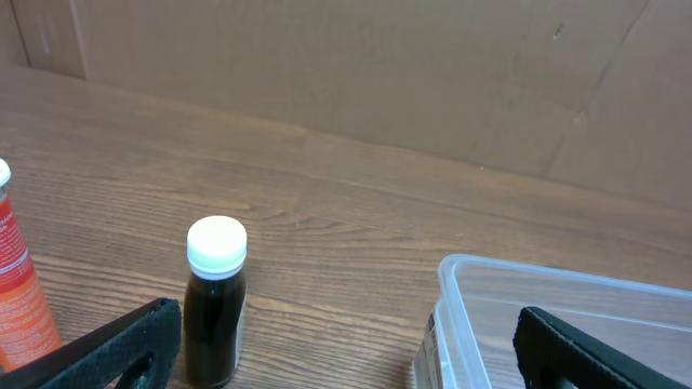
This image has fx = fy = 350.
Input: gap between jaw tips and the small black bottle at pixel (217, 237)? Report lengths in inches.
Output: 4.3 inches, roughly.
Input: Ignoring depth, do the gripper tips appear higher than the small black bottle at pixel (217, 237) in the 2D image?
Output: No.
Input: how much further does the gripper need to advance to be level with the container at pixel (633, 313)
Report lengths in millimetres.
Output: About 118 millimetres along the axis.
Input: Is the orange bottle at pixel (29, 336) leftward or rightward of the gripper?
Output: Left, no doubt.
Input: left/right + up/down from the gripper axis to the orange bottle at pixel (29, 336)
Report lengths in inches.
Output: The alignment correction needed for the orange bottle at pixel (29, 336) in the tool frame is 6.9 inches to the left and 3.2 inches down.
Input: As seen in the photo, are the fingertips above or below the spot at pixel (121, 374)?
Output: The fingertips appear above the spot at pixel (121, 374) in the photo.
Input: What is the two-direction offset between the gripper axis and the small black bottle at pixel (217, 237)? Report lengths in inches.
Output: You'd move 2.6 inches to the left and 1.1 inches down.
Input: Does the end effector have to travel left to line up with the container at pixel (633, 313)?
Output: no
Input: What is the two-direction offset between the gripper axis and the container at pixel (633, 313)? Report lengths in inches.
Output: In the gripper frame, pointing the fingers straight at the container at pixel (633, 313) calls for a shift of 8.2 inches to the right and 4.5 inches down.
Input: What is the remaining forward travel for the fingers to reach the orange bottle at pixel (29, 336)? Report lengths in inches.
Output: 2.6 inches or so.
